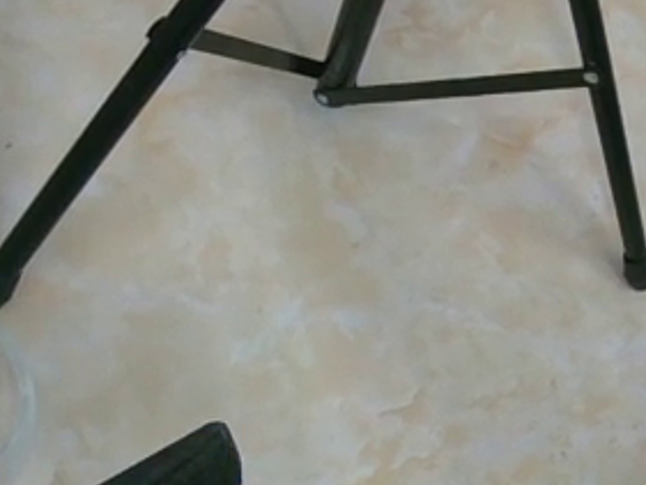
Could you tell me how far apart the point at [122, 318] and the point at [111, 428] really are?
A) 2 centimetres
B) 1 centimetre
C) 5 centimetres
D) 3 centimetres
C) 5 centimetres

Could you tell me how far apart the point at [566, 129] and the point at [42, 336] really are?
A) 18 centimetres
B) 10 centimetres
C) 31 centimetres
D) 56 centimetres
C) 31 centimetres

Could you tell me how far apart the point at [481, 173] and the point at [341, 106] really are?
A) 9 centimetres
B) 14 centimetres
A) 9 centimetres

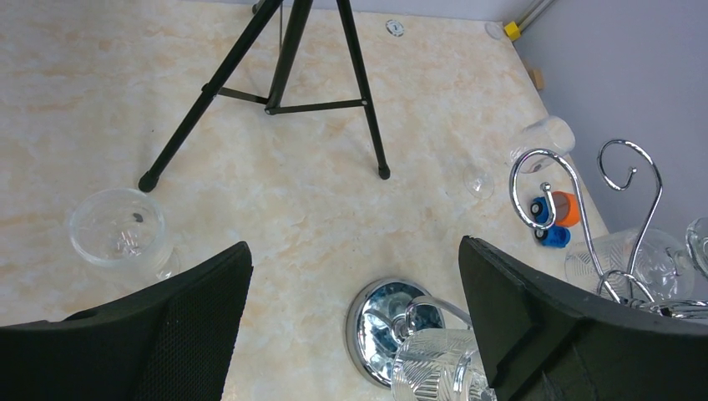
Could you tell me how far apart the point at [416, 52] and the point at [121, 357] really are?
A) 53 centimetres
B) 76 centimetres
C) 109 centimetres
B) 76 centimetres

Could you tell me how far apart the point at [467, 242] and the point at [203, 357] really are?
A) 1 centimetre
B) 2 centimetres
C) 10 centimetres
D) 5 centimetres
C) 10 centimetres

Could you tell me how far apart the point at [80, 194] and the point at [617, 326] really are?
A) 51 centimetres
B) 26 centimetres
A) 51 centimetres

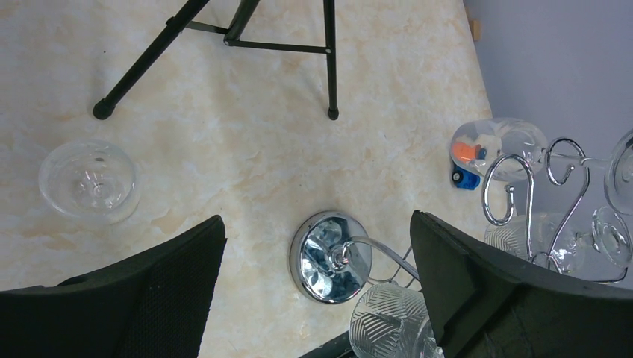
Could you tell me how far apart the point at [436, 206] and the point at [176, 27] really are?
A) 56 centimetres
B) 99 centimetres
A) 56 centimetres

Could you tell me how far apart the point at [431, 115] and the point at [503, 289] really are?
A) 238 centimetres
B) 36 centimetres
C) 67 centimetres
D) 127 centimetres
C) 67 centimetres

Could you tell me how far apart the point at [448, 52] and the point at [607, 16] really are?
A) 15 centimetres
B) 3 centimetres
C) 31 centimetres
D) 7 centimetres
C) 31 centimetres

